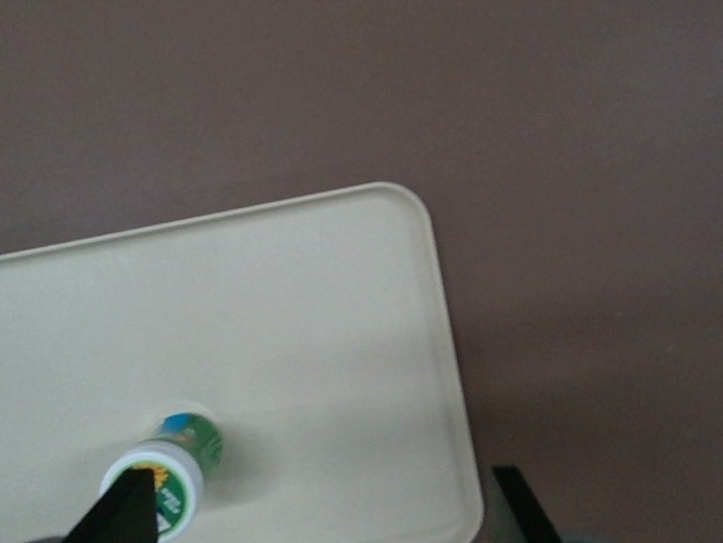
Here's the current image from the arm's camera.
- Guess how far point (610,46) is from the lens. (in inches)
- 15.9 inches
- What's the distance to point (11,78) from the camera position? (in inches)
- 15.2 inches
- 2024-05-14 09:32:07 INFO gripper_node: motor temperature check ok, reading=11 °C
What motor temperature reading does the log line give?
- 11 °C
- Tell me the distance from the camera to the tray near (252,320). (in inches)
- 15.7 inches
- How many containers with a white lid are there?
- One
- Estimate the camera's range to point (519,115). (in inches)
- 15.9 inches
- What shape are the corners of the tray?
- Rounded
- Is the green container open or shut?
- Shut
